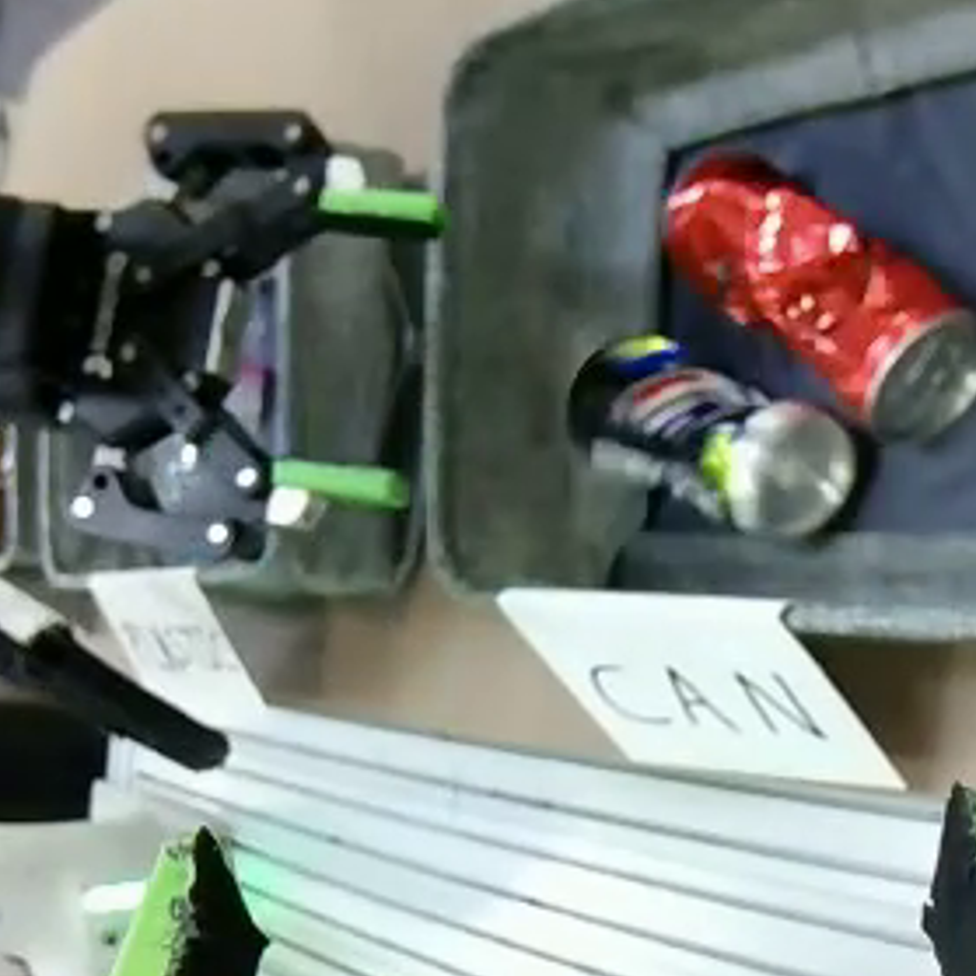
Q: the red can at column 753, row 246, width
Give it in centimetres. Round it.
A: 4
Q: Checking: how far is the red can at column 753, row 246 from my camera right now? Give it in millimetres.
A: 431
